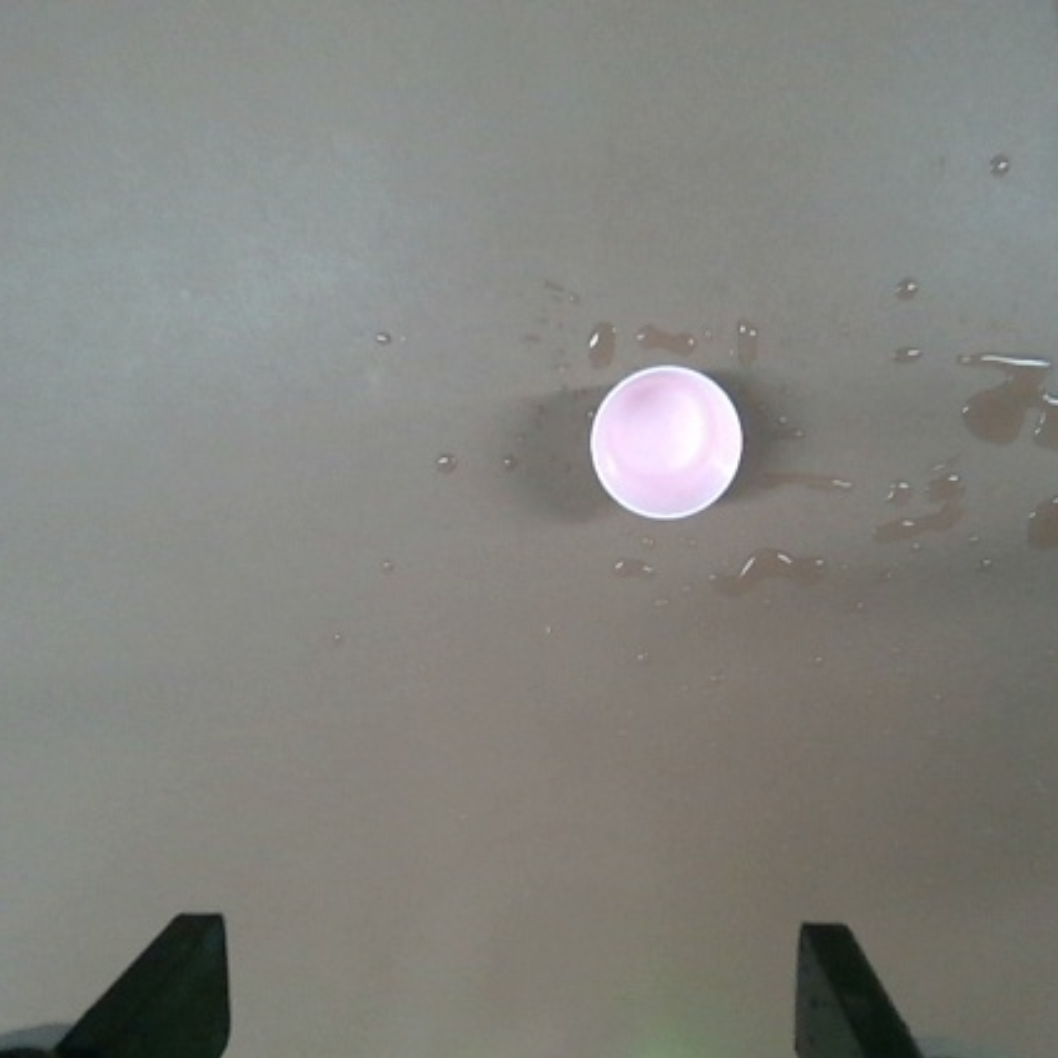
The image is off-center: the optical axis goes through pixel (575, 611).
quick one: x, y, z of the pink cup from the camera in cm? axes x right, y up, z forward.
(5.0, 9.8, 54.5)
